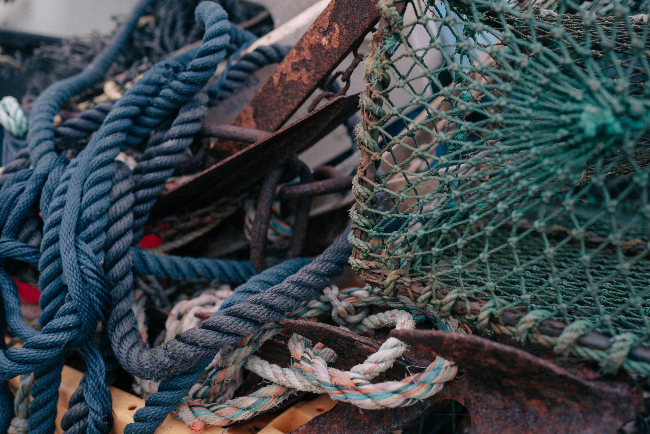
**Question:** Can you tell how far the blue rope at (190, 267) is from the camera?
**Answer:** It's about 59.6 cm away.

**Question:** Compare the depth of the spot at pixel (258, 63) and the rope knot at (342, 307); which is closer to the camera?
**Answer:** The rope knot at (342, 307), by the look of it.

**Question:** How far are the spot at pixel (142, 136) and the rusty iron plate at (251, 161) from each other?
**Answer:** Straight line: 13.2 cm.

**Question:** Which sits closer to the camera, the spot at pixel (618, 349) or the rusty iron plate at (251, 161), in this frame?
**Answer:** Looks like the spot at pixel (618, 349).

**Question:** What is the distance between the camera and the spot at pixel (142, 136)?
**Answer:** Estimated at 58.1 cm.

